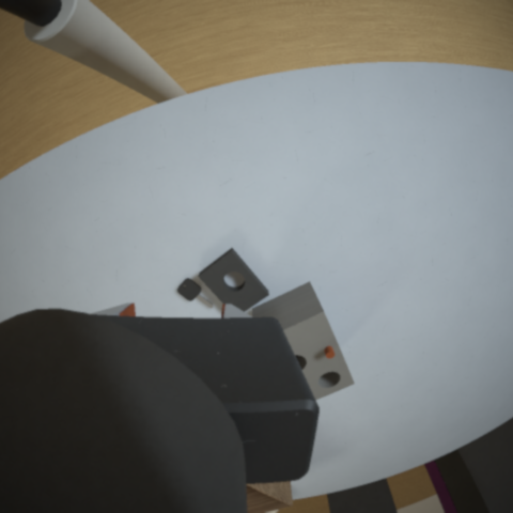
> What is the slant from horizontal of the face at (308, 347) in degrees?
0°.
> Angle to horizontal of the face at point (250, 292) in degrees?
0°.
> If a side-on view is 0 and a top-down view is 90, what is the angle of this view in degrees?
70°.
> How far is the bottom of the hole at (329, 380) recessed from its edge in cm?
2 cm.
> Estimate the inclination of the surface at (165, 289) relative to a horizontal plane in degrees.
0°.
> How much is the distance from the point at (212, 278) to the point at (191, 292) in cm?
4 cm.
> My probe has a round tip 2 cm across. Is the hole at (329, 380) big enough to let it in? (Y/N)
Y.
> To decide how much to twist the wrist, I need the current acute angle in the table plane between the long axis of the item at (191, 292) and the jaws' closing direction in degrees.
42°.
